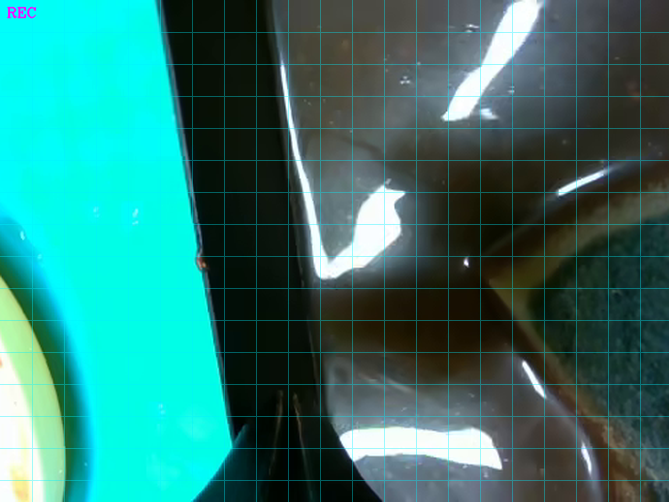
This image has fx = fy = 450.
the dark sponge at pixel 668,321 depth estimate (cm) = 10
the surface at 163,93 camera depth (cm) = 12
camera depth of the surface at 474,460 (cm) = 12
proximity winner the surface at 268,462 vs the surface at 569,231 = surface at 268,462
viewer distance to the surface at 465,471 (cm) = 12
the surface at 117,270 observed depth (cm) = 13
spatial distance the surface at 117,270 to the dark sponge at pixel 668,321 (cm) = 14
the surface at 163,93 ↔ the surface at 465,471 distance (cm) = 13
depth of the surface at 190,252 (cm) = 13
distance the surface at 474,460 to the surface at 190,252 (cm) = 9
